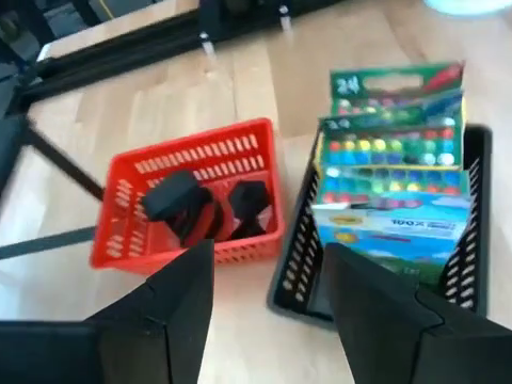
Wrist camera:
Distance from the fingertips to the red basket at (192, 208): 19.8 centimetres.
